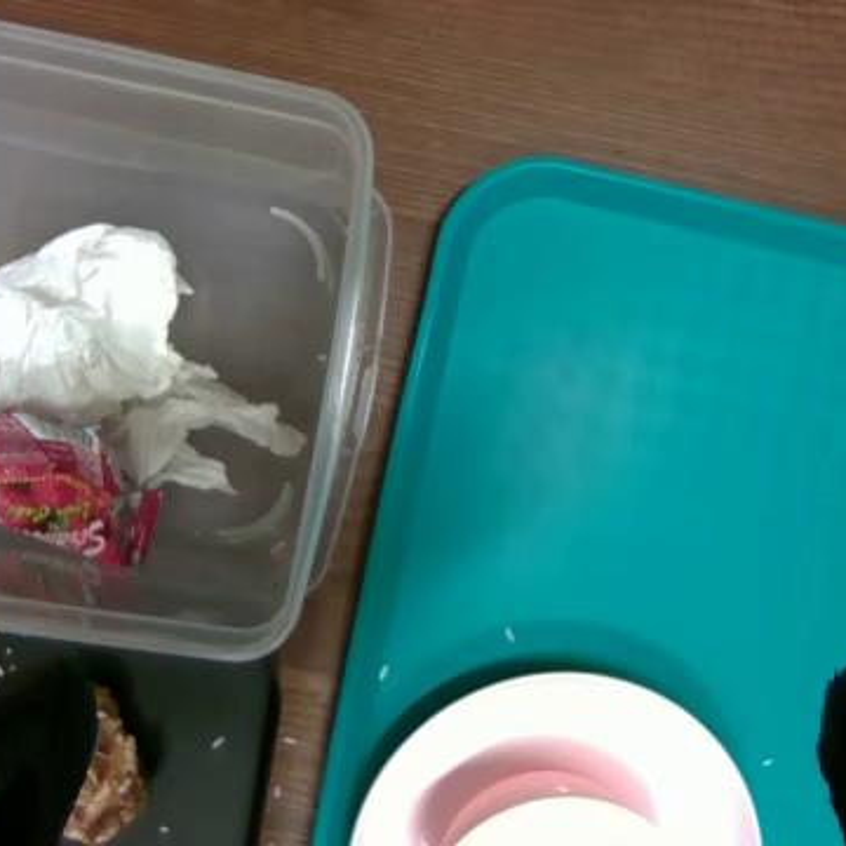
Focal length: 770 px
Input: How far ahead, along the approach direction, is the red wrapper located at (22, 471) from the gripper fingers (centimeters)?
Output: approx. 18.0 centimeters
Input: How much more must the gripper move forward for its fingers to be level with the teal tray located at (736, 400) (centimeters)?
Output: approx. 25.6 centimeters
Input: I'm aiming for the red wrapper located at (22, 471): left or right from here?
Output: left
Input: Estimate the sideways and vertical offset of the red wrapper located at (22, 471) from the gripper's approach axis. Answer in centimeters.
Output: left by 16.6 centimeters / down by 7.0 centimeters
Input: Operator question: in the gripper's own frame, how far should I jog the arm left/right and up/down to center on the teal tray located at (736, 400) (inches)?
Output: right by 5.1 inches / down by 2.9 inches
